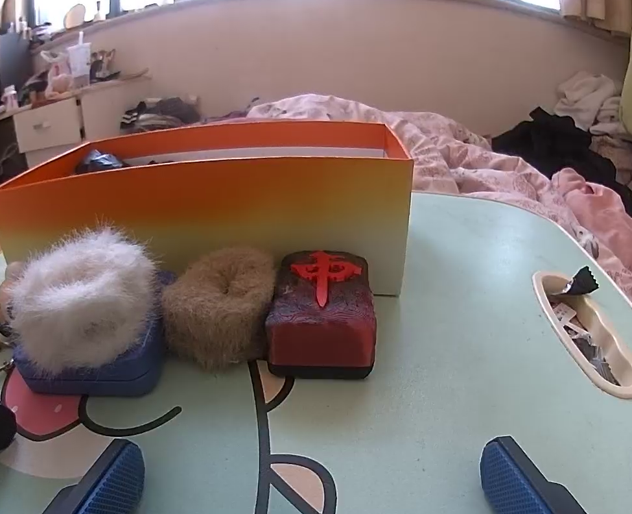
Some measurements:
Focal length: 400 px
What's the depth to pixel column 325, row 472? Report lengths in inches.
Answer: Close to 4.2 in.
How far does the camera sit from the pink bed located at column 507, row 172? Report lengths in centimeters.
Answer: The depth is 61.8 cm.
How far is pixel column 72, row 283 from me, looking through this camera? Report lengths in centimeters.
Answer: 11.9 cm or so.
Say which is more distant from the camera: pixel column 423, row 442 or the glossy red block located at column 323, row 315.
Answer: The glossy red block located at column 323, row 315 is the more distant one.
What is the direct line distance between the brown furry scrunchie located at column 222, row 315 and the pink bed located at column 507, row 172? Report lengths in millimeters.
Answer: approx 623 mm
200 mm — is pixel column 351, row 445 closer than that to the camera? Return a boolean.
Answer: true
